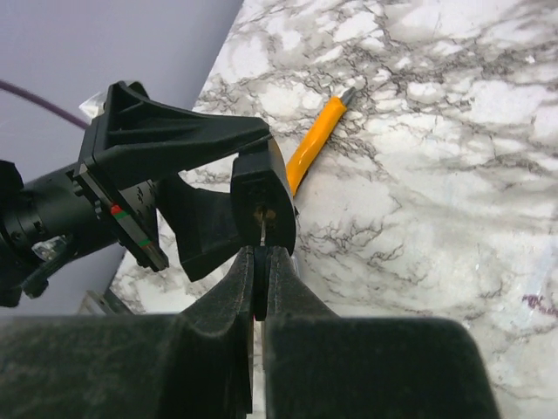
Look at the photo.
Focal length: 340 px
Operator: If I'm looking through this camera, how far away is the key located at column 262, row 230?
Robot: about 17.1 centimetres
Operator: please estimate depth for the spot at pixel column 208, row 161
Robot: about 17.3 centimetres
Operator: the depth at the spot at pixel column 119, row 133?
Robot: about 17.1 centimetres
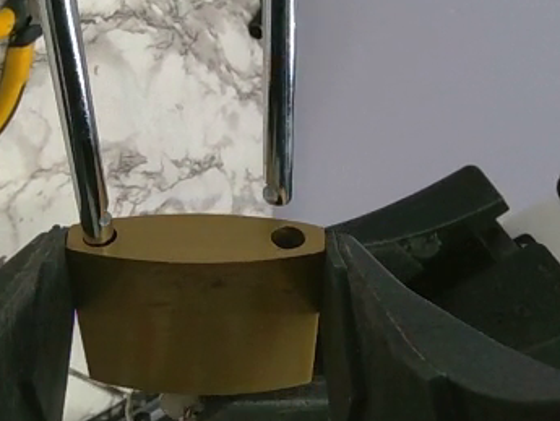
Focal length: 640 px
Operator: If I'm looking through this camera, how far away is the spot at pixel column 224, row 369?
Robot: about 13.9 centimetres
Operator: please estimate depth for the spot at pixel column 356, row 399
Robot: about 10.3 centimetres
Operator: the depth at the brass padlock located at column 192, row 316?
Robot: about 13.4 centimetres
